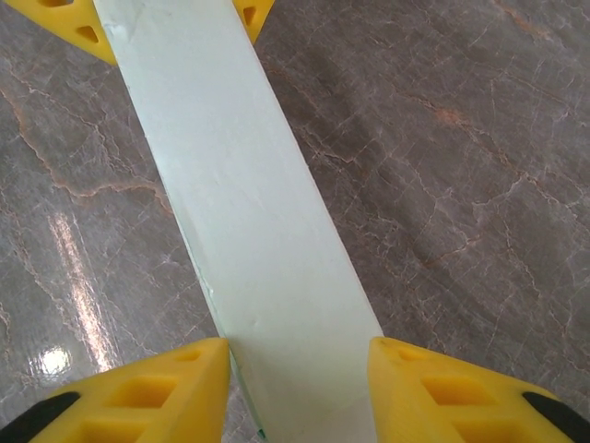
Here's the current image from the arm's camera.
Estimate the distance from the camera to the spot at pixel (486, 32). Tell me briefly. Answer: 25.7 cm from the camera.
Estimate the distance from the camera to the spot at pixel (59, 32). Tell me briefly. Answer: 11.1 cm from the camera.
Estimate the distance from the camera to the spot at pixel (372, 406). Tell me briefly. Answer: 9.0 cm from the camera.
Estimate the distance from the camera to the spot at pixel (239, 126). Tell me briefly. Answer: 10.6 cm from the camera.
